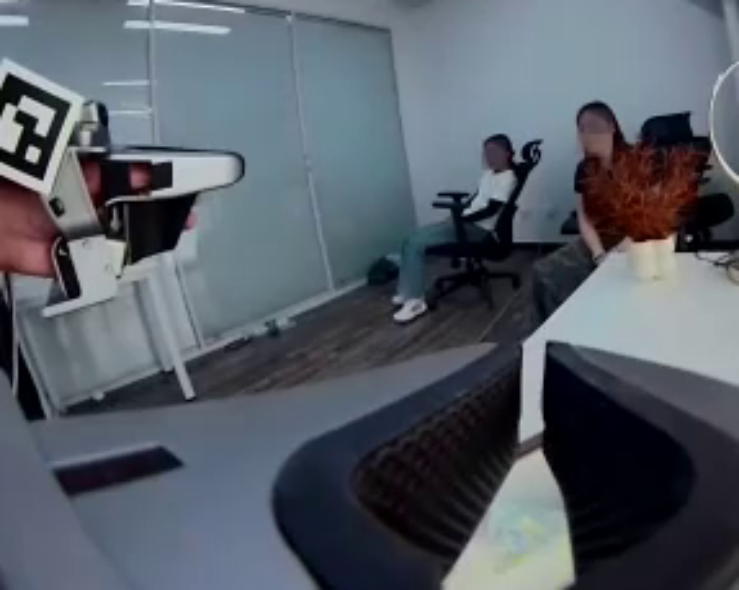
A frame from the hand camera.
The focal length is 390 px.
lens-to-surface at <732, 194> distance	173 centimetres.
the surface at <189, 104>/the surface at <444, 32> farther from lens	The surface at <444, 32>.
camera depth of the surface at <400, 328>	267 centimetres.
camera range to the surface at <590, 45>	212 centimetres.
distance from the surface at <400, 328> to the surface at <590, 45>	249 centimetres.
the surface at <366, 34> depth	322 centimetres.
